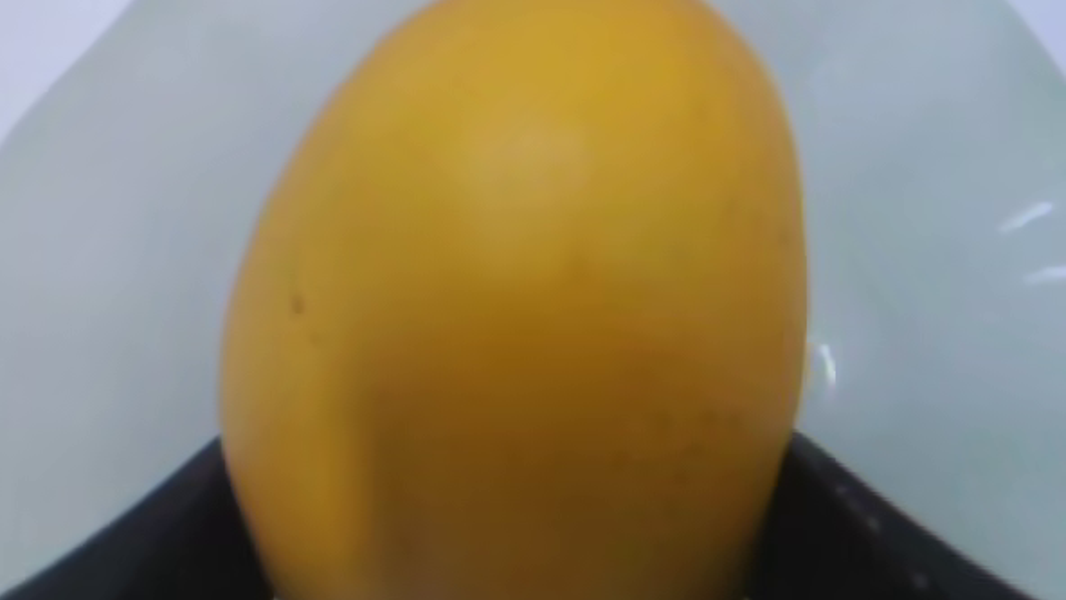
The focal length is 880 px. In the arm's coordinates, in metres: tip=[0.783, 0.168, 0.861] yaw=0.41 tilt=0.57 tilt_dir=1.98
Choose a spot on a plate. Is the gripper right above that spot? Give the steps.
Plate: at (76, 267)
Spot straight below the gripper: (510, 515)
Error right in the picture ~ -0.082 m
Error up in the picture ~ 0.042 m
Picture right, in the arm's axes = (cos(yaw), sin(yaw)) = (cos(0.41), sin(0.41)) = (0.917, 0.399)
Picture up, in the arm's axes = (-sin(yaw), cos(yaw)) = (-0.399, 0.917)
Move = error right * picture right + error up * picture up = -0.082 * (0.917, 0.399) + 0.042 * (-0.399, 0.917) = (-0.092, 0.006) m
Target = tip + move = (0.783, 0.168) + (-0.092, 0.006) = (0.691, 0.174) m
Distance to move = sqrt((-0.092)**2 + 0.006**2) = 0.092 m
Lined up (within 0.02 m)? 0.092 >= 0.02, so no
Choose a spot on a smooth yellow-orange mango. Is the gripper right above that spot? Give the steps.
Smooth yellow-orange mango: at (515, 339)
Spot straight below the gripper: (510, 515)
Error right in the picture ~ -0.001 m
Error up in the picture ~ 0.019 m
Picture right, in the arm's axes = (cos(yaw), sin(yaw)) = (cos(0.41), sin(0.41)) = (0.917, 0.399)
Picture up, in the arm's axes = (-sin(yaw), cos(yaw)) = (-0.399, 0.917)
Move = error right * picture right + error up * picture up = -0.001 * (0.917, 0.399) + 0.019 * (-0.399, 0.917) = (-0.008, 0.017) m
Target = tip + move = (0.783, 0.168) + (-0.008, 0.017) = (0.775, 0.185) m
Distance to move = sqrt((-0.008)**2 + 0.017**2) = 0.019 m
Lined up (within 0.02 m)? 0.019 < 0.02, so yes
